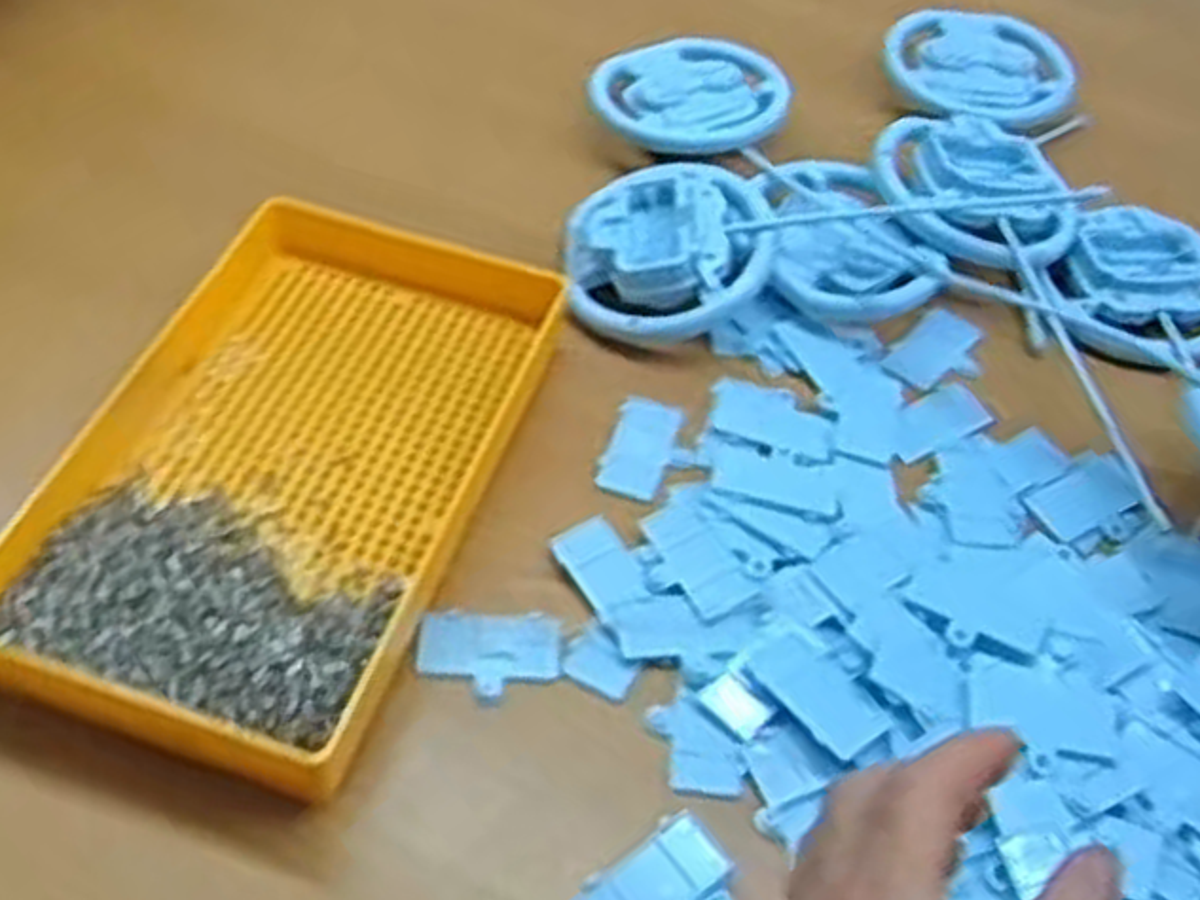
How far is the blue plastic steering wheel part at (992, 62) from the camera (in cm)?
80.2
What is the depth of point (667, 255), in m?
0.65
